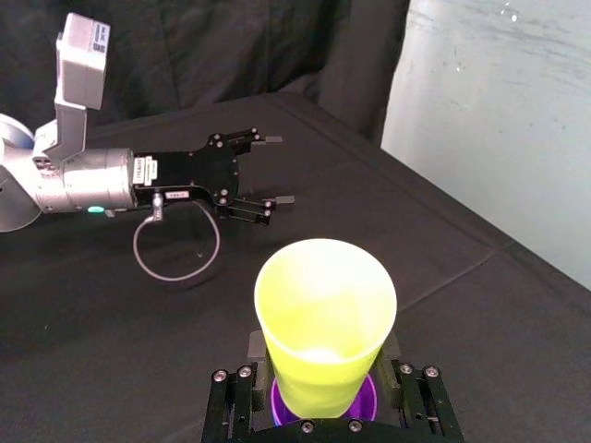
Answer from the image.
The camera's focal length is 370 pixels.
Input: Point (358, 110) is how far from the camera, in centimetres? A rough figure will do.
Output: 84 centimetres
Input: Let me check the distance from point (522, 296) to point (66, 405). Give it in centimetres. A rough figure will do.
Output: 46 centimetres
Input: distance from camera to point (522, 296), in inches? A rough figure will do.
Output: 16 inches
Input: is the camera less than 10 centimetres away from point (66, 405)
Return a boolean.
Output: False
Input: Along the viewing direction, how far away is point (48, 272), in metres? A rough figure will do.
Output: 0.41 metres
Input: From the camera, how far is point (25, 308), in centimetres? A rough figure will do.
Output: 37 centimetres
